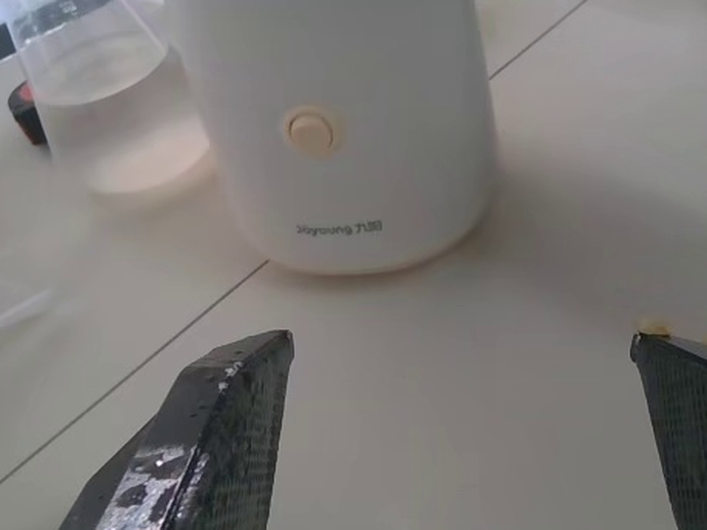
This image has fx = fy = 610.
Measured in 3D, the distance from pixel (408, 97) to pixel (330, 137) is 1.3 inches.
In this image, the depth of pixel (80, 176) is roughly 15.0 inches.
Comparing pixel (94, 14) with pixel (110, 470), the nearer to the camera is pixel (110, 470).
From the camera's viewpoint, the farther of pixel (408, 97) and pixel (174, 462) is pixel (408, 97).
Along the camera's viewing axis, pixel (465, 94) is 10.0 inches out.
